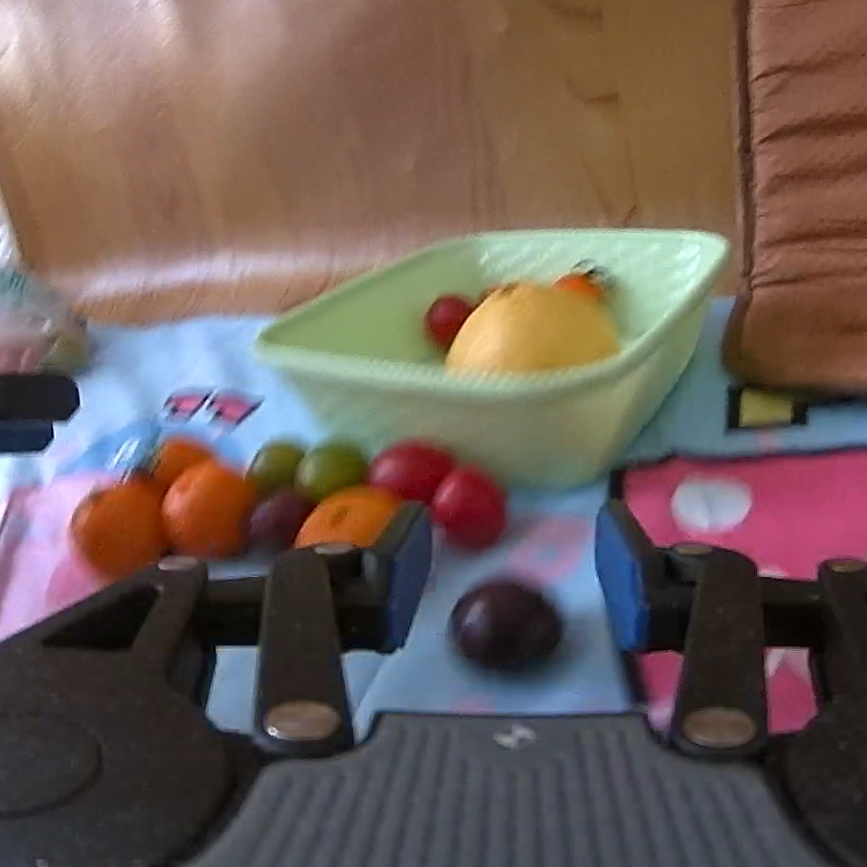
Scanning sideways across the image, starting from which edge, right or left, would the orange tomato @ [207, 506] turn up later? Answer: Right
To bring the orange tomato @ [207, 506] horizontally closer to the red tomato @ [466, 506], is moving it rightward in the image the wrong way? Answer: No
